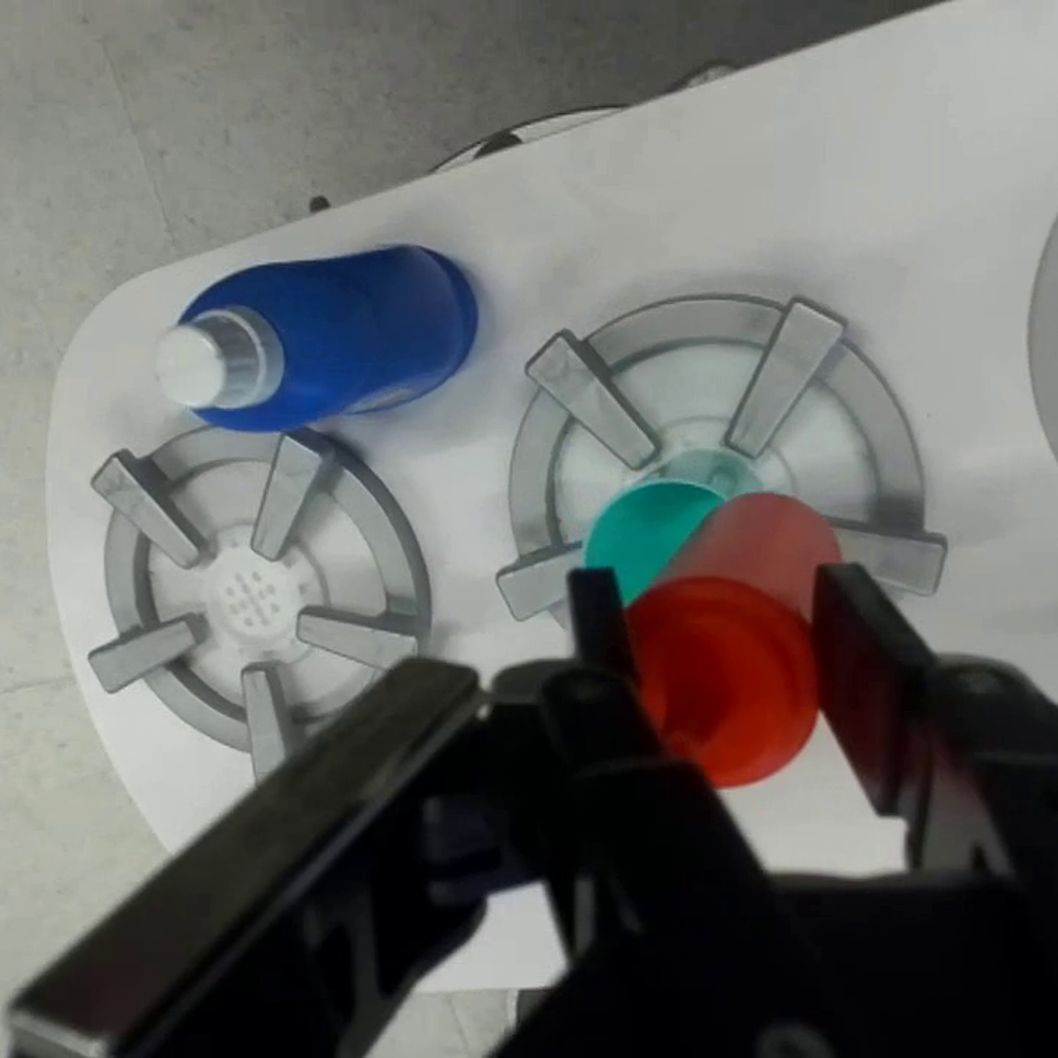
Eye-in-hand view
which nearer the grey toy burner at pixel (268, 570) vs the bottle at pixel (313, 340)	bottle
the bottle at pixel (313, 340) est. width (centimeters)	4
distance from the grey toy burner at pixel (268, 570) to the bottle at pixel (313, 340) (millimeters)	139
